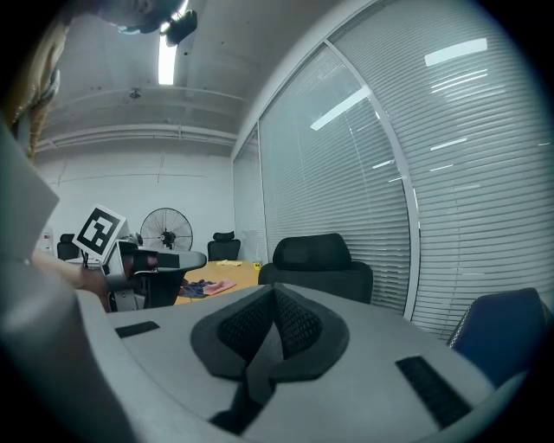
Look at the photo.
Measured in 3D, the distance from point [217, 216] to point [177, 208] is 0.67 m.
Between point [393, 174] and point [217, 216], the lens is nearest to point [393, 174].
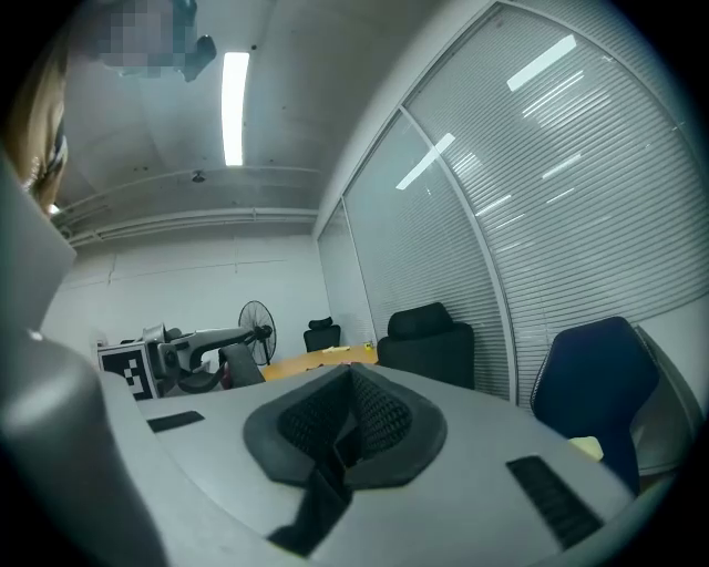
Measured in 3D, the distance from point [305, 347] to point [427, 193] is 2.31 m.
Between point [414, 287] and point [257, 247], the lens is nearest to point [414, 287].
